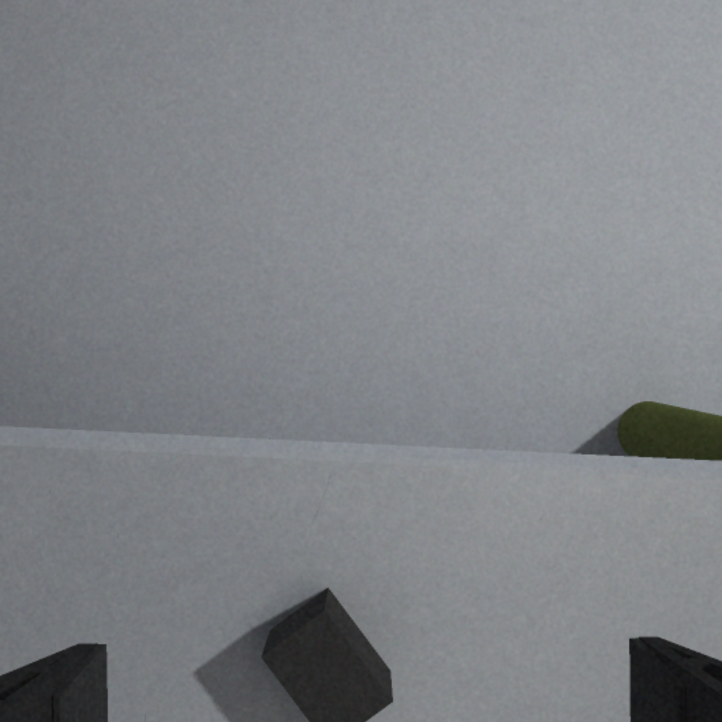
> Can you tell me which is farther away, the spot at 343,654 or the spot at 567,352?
The spot at 567,352.
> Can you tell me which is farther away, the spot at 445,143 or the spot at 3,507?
The spot at 445,143.
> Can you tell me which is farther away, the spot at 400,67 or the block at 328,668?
The spot at 400,67.
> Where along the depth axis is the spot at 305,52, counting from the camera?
106.6 cm.
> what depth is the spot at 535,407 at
107.7 cm.
